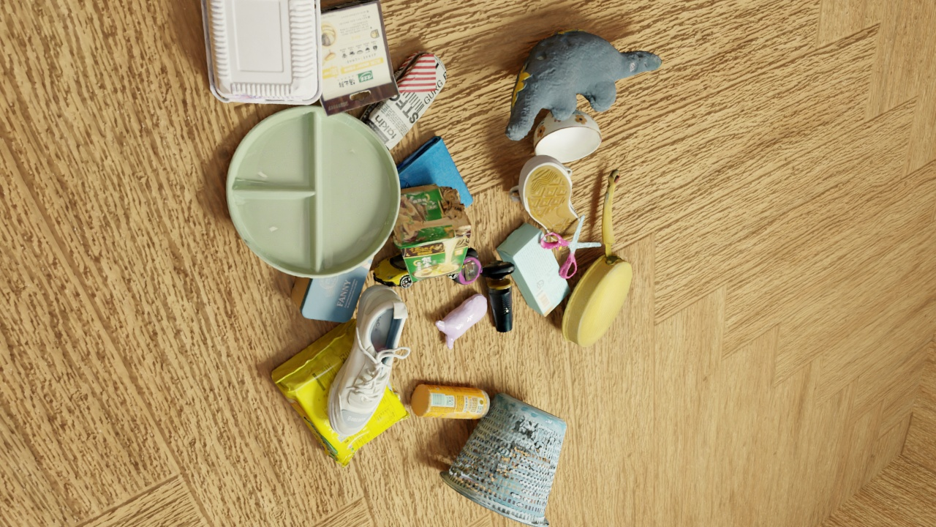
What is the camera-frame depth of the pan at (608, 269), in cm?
129.9
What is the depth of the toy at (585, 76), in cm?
106.3
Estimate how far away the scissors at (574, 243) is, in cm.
120.2
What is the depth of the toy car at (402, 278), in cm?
107.1
